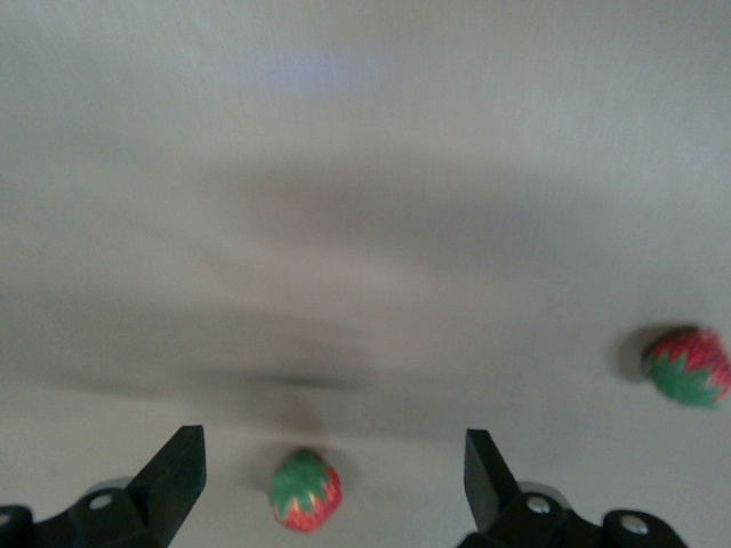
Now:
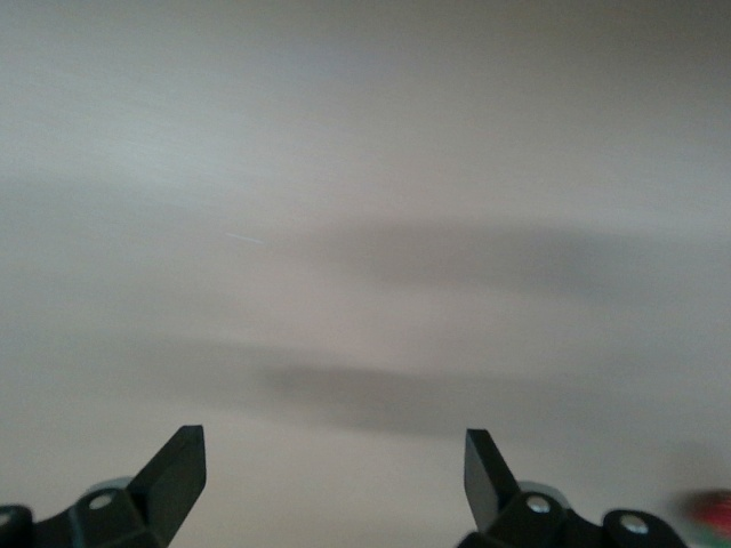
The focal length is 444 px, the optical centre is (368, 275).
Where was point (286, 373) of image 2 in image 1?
[115, 80]
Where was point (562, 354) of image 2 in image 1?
[530, 115]
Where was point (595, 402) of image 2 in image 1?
[557, 194]
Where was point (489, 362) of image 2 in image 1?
[429, 110]
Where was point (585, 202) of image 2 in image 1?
out of view
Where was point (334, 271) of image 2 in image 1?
out of view
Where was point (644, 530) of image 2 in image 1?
on the gripper
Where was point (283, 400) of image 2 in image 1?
[111, 126]
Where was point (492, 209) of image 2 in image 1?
out of view
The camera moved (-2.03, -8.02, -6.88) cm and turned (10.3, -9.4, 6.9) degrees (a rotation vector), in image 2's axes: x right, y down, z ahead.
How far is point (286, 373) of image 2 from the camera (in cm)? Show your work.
Same point in image 1: (115, 80)
Lens distortion: small
Without the rotation = (115, 80) rotated by (-10.3, 9.4, -6.9) degrees = (200, 203)
Shift in y = 203 − 373 = -170 px
Pixels from centre = 203 − 275 = -72 px
Depth = (focal length × move down − pixels from centre × move ahead) ÷ shift = (444 × (-8.02) − (-72) × (-6.88)) ÷ (-170) = (-3560.88 − 495.36) ÷ (-170) = -4056.24 ÷ (-170) = 23.9 cm
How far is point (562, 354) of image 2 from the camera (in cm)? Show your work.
Same point in image 1: (530, 115)
Lens distortion: small
Without the rotation = (530, 115) rotated by (-10.3, 9.4, -6.9) degrees = (591, 170)
Shift in y = 170 − 354 = -184 px
Pixels from centre = 170 − 275 = -105 px
Depth = (focal length × move down − pixels from centre × move ahead) ÷ shift = (444 × (-8.02) − (-105) × (-6.88)) ÷ (-184) = (-3560.88 − 722.4) ÷ (-184) = -4283.28 ÷ (-184) = 23.3 cm
